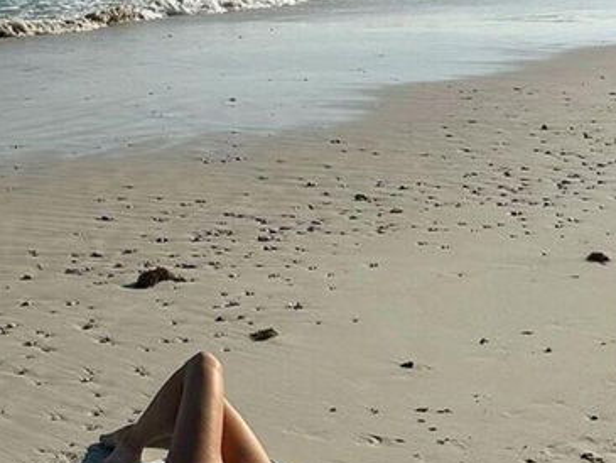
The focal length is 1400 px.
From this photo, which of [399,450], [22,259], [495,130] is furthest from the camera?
[495,130]

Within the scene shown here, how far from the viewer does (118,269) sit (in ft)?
24.2

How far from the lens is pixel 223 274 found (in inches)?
287

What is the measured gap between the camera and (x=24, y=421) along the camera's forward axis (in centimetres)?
544

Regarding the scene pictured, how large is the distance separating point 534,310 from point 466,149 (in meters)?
3.77

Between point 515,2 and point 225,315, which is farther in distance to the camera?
point 515,2

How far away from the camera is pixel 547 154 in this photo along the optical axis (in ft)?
33.5

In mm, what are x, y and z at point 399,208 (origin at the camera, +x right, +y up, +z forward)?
(564, 141, 8693)

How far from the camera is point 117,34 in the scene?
1797cm

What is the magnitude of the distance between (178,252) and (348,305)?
129 centimetres

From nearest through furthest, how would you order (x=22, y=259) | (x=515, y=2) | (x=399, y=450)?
(x=399, y=450) < (x=22, y=259) < (x=515, y=2)

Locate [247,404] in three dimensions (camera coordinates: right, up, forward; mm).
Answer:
(-245, -698, 5630)

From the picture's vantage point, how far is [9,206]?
863 centimetres

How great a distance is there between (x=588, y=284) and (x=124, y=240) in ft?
8.58

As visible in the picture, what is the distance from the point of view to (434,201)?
8.85 meters

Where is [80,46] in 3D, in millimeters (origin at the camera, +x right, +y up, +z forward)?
(-2722, 2208, 16631)

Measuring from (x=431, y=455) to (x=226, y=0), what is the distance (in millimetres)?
17137

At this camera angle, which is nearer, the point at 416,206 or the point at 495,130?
the point at 416,206

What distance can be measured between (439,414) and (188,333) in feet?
4.67

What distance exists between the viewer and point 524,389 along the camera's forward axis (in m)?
5.78

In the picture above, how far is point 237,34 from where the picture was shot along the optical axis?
17828 millimetres

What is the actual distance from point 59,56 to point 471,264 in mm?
9216

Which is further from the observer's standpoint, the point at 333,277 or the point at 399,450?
the point at 333,277
